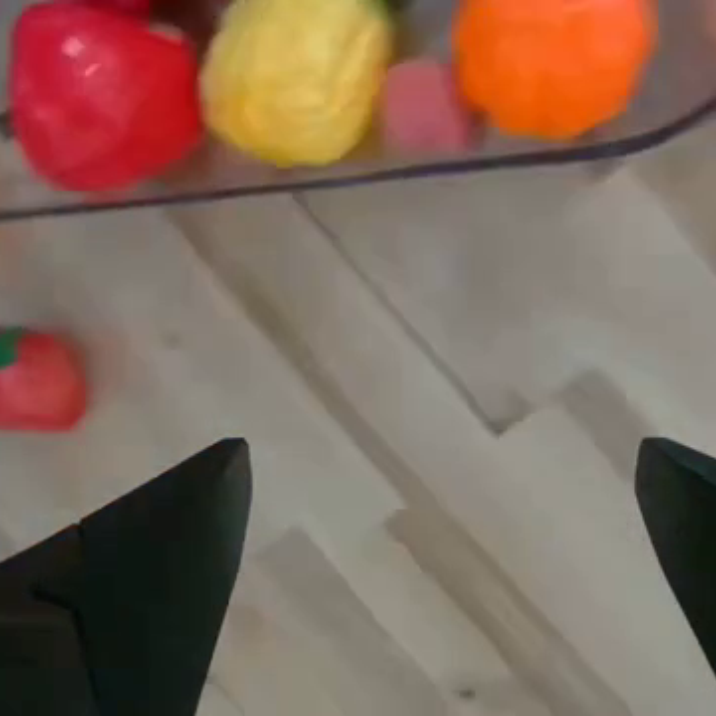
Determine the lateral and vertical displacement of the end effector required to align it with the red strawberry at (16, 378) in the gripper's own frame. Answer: left by 154mm, down by 36mm
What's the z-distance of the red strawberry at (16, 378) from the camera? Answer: 239mm
